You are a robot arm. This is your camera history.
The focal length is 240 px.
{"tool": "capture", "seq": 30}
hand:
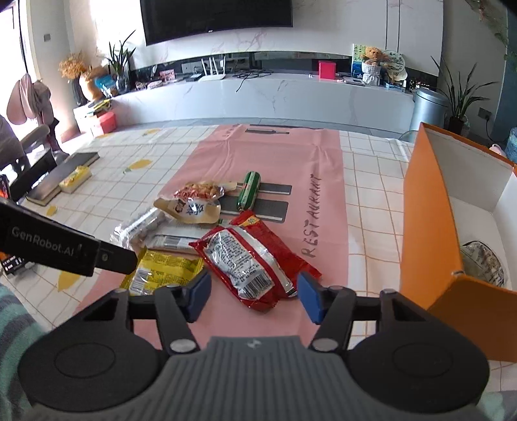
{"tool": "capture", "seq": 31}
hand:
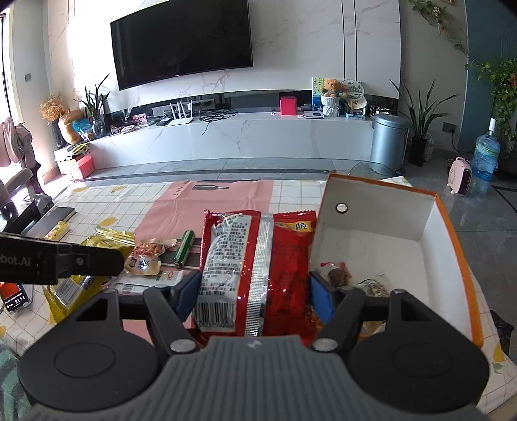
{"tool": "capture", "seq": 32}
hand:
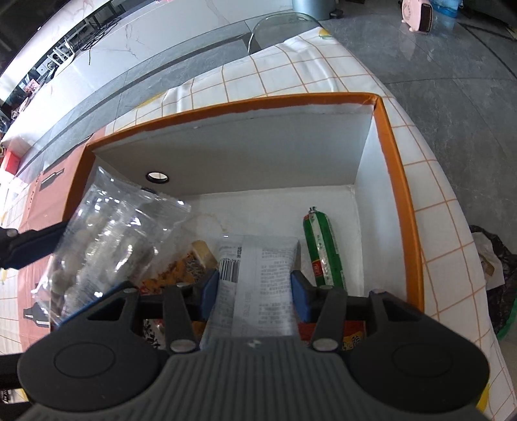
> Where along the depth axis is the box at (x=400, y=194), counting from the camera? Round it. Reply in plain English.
The image puts the box at (x=400, y=194) at a depth of 9 centimeters.
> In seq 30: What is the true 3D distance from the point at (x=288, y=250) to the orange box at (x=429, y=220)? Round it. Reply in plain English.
The point at (x=288, y=250) and the orange box at (x=429, y=220) sit about 15 centimeters from each other.
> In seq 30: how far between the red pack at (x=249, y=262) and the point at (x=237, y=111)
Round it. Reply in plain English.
Taking depth into account, the red pack at (x=249, y=262) and the point at (x=237, y=111) are 165 centimeters apart.
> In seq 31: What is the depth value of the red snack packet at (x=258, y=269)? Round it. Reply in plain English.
The z-distance from the camera to the red snack packet at (x=258, y=269) is 12 centimeters.
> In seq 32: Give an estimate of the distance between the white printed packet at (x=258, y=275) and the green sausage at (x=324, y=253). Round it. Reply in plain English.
The 3D distance between the white printed packet at (x=258, y=275) and the green sausage at (x=324, y=253) comes to 7 centimeters.
